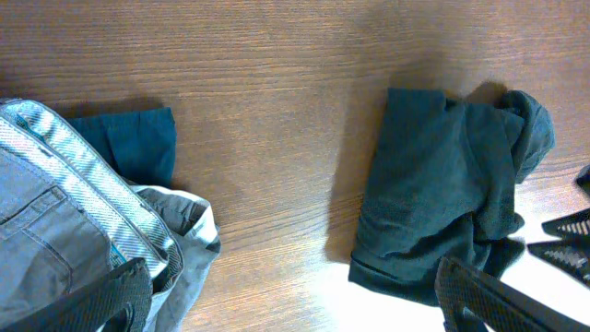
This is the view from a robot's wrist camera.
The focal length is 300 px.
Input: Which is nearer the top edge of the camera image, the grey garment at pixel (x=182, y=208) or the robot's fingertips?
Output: The grey garment at pixel (x=182, y=208)
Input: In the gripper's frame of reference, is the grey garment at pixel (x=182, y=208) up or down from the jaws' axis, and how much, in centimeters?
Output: Down: 9.3 centimeters
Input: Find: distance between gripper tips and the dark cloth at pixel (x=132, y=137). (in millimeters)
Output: Around 241 millimeters
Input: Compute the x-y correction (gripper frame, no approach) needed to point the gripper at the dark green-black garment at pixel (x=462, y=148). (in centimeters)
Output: Right: 19.9 centimeters, down: 6.6 centimeters
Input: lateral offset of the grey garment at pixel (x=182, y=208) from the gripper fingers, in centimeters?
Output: Left: 11.0 centimeters
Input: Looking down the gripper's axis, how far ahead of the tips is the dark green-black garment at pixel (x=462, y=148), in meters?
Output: Around 0.260 meters
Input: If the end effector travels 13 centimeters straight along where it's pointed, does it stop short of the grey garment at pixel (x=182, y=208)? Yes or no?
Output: Yes
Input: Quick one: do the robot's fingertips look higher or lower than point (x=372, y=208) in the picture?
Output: Lower
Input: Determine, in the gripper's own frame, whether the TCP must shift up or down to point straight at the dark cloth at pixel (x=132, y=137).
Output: Down
